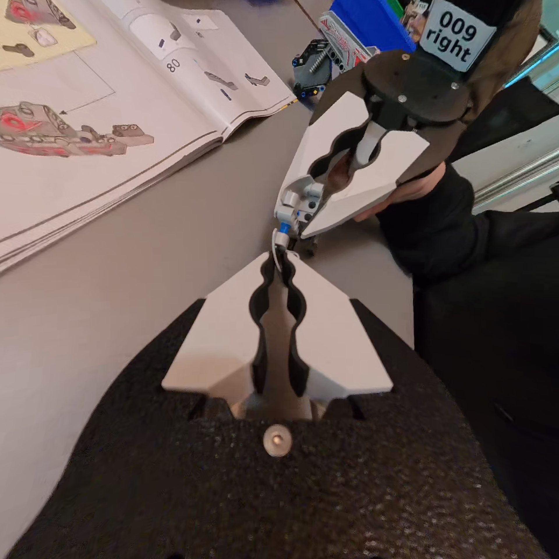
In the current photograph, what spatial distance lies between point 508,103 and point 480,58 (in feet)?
4.383

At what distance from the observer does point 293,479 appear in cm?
4.5

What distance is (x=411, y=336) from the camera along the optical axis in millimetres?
267

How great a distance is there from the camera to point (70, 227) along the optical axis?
0.115 metres

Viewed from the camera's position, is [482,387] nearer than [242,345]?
No

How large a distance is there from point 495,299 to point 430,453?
293 millimetres

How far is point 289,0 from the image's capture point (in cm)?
45.9

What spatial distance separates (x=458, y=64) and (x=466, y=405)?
10.83 inches

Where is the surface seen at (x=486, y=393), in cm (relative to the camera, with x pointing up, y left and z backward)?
(-10.6, -19.3, -21.8)

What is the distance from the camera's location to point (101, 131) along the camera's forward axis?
138 millimetres

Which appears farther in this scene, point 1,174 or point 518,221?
point 518,221

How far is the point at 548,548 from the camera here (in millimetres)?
157

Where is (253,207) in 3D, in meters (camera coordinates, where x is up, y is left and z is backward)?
(0.061, 0.022, -0.196)

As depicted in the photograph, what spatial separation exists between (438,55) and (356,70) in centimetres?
5.7

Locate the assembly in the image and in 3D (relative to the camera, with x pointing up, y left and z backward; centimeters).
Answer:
(290, 202), at (4.4, -0.6, -13.4)

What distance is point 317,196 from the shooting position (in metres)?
0.140

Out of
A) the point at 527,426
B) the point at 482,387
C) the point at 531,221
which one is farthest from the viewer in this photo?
the point at 531,221

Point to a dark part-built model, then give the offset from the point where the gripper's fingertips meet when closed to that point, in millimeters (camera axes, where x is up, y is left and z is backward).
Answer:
(314, 66), offset (248, -44, -137)

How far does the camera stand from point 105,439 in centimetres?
5.3
